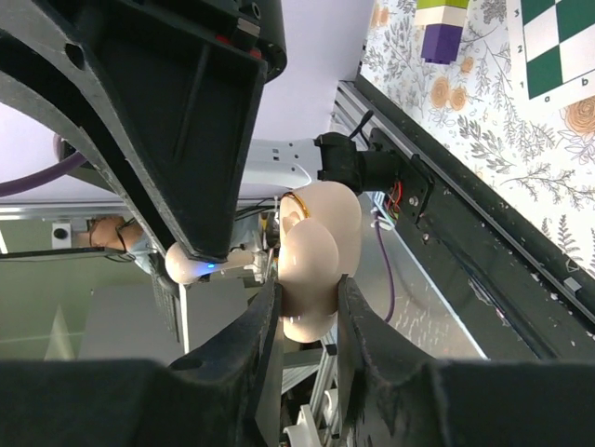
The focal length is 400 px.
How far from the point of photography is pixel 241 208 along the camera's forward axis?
3.176 feet

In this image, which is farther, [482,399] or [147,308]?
[147,308]

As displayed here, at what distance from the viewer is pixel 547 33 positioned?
1.196 feet

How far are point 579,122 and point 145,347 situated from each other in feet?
8.88

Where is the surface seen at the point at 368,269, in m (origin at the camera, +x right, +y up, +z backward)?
(0.132, -0.085, -0.740)

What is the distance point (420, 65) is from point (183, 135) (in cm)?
50.7

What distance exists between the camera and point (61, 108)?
0.16 meters

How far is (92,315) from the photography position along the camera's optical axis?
272.6 centimetres

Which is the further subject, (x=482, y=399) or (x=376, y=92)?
(x=376, y=92)

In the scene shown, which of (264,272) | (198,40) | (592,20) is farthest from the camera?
(264,272)

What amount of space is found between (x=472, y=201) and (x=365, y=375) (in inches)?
17.76

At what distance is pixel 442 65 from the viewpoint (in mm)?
517

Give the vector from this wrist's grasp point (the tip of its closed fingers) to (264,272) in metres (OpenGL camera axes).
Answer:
(-0.129, -0.166, -1.391)

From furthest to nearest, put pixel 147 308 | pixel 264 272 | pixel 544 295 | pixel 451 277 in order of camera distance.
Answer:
pixel 147 308 > pixel 264 272 > pixel 451 277 > pixel 544 295

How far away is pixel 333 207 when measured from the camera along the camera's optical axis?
14.9 cm

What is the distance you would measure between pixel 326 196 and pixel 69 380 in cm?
12.5

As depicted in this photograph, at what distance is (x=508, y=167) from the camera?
0.42m

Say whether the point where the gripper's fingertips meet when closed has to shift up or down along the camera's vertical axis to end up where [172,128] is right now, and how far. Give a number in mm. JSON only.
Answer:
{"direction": "up", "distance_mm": 54}

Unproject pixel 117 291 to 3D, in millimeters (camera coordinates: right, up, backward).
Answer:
(-1278, -480, -2899)

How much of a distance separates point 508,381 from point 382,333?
56 mm

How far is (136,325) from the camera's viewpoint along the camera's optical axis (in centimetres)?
269.8

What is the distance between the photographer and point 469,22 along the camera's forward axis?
0.47 metres

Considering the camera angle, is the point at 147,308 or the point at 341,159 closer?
the point at 341,159

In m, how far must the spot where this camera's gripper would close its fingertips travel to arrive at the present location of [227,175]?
0.05

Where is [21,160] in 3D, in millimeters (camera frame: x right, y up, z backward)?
(-530, 121, -789)

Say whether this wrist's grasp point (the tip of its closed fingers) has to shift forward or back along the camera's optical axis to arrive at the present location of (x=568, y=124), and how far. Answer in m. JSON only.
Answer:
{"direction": "forward", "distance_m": 0.199}

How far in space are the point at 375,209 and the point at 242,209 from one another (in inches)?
14.79
